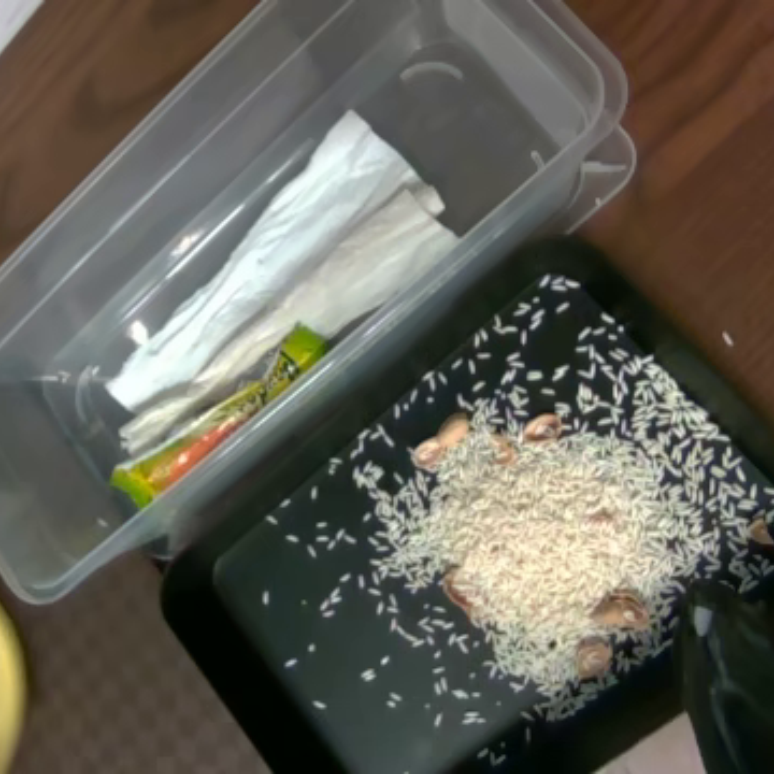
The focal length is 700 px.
Determine if the end effector, advanced 40 cm along its pointing direction, would still be short of the black tray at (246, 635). True or false? Answer: false
For alignment with the black tray, what lateral step should the arm take? Use a full sentence. Answer: Laterally, the black tray lies away from the gripper tips by 4.3 cm left.
